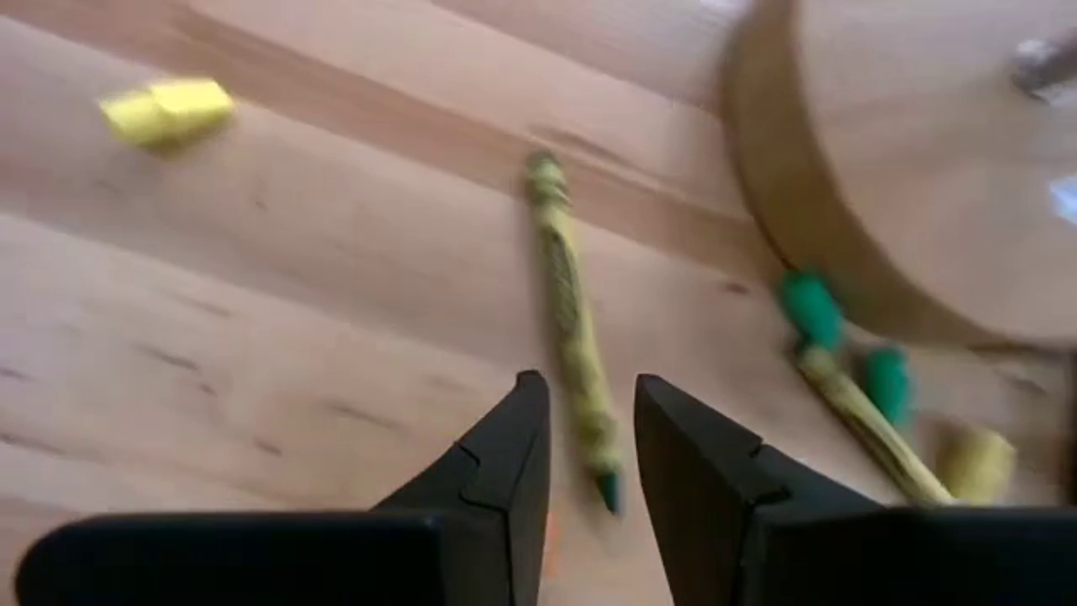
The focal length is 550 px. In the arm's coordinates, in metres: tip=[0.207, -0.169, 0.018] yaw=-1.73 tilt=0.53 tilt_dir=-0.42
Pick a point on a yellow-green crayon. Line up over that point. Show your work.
Yellow-green crayon: at (569, 312)
Spot straight below the gripper: (571, 392)
Gap right in the picture ≈ 0.000 m
Gap up in the picture ≈ 0.020 m
Picture right, in the arm's axes = (cos(yaw), sin(yaw)) = (cos(-1.73), sin(-1.73)) = (-0.159, -0.987)
Picture up, in the arm's axes = (-sin(yaw), cos(yaw)) = (0.987, -0.159)
Move = gap right × picture right + gap up × picture up = 0.000 × (-0.159, -0.987) + 0.020 × (0.987, -0.159) = (0.020, -0.003) m
Target = tip + move = (0.207, -0.169) + (0.020, -0.003) = (0.227, -0.172) m
Distance to move = √(0.020² + (-0.003)²) = 0.02022 m
Lined up before moving (within 0.02 m)? 0.02022 ≥ 0.02, so no
